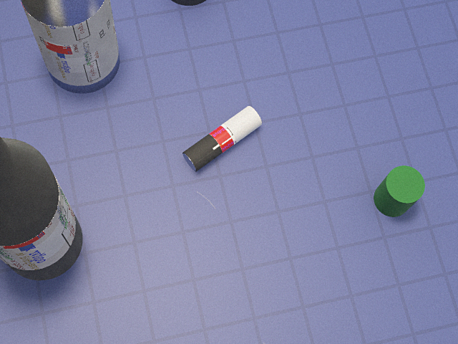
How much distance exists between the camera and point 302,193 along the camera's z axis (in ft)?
1.966

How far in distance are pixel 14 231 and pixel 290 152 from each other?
24.8 centimetres

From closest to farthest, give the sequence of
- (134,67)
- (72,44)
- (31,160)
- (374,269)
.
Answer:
(31,160) → (72,44) → (374,269) → (134,67)

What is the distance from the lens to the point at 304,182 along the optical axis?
1.976 ft

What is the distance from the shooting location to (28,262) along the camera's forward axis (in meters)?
0.506

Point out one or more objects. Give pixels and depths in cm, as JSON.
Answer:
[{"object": "cylinder", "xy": [398, 190], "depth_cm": 56.2}]

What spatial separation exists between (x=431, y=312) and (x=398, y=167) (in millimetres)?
112

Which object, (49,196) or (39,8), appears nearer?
(49,196)

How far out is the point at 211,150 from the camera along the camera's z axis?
588 millimetres

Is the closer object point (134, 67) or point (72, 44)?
point (72, 44)

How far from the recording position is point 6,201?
415 mm

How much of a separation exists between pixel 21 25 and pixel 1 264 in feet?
0.651

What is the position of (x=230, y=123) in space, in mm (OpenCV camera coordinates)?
(1, -37, 595)

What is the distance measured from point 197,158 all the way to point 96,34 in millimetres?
120

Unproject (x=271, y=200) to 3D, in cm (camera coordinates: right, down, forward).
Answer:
(3.3, 2.2, 59.6)

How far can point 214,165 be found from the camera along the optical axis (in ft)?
1.977

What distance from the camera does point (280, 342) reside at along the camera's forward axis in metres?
0.563

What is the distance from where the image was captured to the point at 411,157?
61.4 cm
